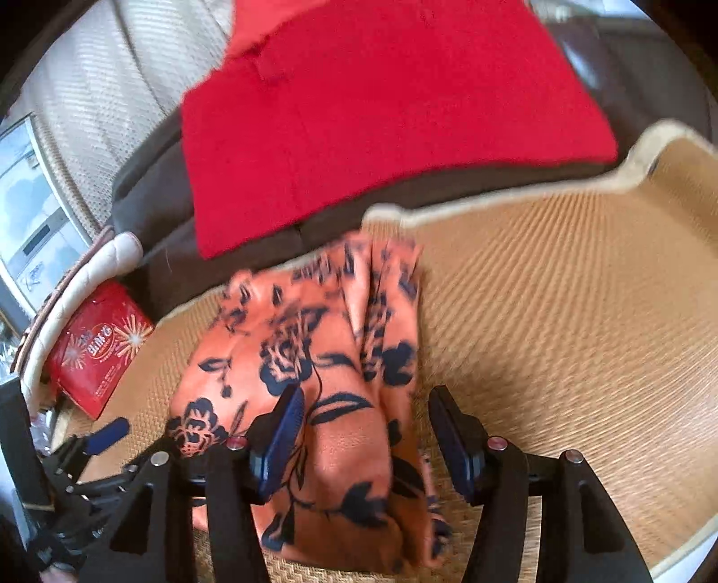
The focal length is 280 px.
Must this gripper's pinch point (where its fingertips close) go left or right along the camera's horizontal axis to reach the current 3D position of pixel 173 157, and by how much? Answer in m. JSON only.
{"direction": "left", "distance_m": 0.480}

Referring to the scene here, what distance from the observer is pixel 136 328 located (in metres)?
0.51

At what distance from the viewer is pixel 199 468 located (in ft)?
0.20

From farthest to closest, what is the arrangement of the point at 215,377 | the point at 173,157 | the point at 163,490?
the point at 173,157, the point at 215,377, the point at 163,490

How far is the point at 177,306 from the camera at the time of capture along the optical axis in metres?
0.55

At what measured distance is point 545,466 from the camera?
2.39 inches

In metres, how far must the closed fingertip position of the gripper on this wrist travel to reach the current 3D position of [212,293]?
0.48

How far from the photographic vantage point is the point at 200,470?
61 mm

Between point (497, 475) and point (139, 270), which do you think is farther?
point (139, 270)

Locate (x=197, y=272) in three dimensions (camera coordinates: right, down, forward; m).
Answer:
(-0.349, -0.085, 0.505)

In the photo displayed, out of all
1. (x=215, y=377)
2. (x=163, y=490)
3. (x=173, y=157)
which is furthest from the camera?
(x=173, y=157)

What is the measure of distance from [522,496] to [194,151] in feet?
2.33

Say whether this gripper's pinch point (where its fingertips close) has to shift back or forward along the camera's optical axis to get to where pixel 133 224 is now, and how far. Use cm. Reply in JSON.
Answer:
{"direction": "forward", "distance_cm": 45.9}

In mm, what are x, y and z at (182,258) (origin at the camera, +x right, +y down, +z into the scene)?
(-392, -119, 499)

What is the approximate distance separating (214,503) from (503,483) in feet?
0.23

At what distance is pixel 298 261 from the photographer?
1.514 feet

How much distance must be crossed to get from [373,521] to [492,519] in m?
0.05

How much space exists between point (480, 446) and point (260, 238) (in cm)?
47.1

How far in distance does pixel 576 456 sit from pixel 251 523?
0.299 feet

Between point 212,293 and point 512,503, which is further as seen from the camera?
point 212,293

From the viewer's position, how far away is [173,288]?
532mm

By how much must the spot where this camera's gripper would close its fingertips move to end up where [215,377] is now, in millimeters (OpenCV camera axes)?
(-99, 7, 31)

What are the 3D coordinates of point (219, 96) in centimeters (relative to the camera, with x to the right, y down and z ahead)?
(-32.3, -48.7, 41.2)

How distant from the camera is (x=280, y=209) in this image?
0.43 meters

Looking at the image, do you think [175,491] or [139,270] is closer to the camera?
[175,491]

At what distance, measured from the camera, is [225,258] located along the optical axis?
48.2 cm

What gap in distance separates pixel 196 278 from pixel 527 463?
0.61 meters
